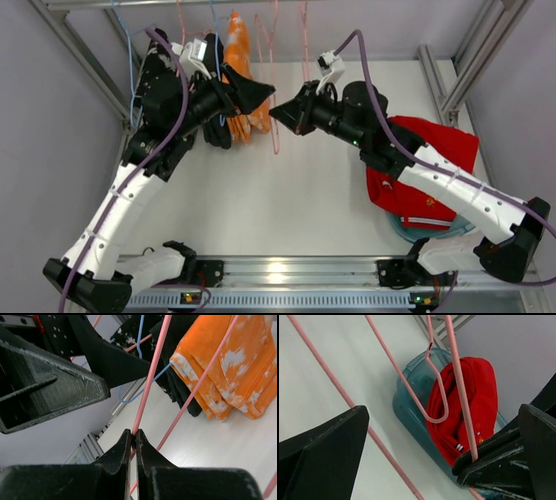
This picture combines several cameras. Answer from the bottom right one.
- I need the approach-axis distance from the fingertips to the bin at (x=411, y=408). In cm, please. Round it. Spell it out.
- twenty-three centimetres
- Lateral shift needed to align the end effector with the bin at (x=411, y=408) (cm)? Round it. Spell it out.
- left six centimetres
